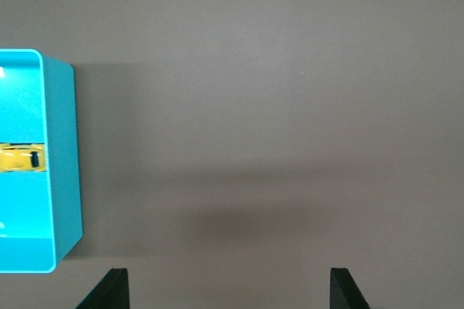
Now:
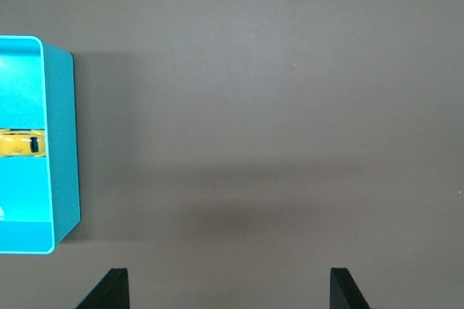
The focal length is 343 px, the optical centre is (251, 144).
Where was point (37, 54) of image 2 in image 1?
[37, 66]
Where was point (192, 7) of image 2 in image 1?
[194, 16]
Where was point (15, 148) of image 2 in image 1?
[15, 163]
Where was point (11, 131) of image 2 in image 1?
[11, 146]
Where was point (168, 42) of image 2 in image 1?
[170, 52]
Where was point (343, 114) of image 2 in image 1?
[351, 121]
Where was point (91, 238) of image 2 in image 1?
[93, 253]
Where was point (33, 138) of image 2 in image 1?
[33, 153]
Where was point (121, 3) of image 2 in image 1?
[123, 14]
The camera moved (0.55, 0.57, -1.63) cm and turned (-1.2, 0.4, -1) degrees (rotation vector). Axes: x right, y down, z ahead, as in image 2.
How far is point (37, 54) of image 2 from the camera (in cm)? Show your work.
Match in image 1: (37, 66)
Lens distortion: small
Without the rotation = (37, 66) rotated by (1.2, -0.4, 1) degrees = (34, 54)
Parallax in x = 34 - 37 = -3 px, too small to triangulate
Depth by eye ≈ 56.3 cm
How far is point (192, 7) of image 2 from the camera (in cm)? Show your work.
Match in image 1: (194, 16)
Lens distortion: small
Without the rotation = (194, 16) rotated by (1.2, -0.4, 1) degrees = (193, 7)
Parallax in x = 193 - 192 = 1 px, too small to triangulate
Depth by eye ≈ 55.9 cm
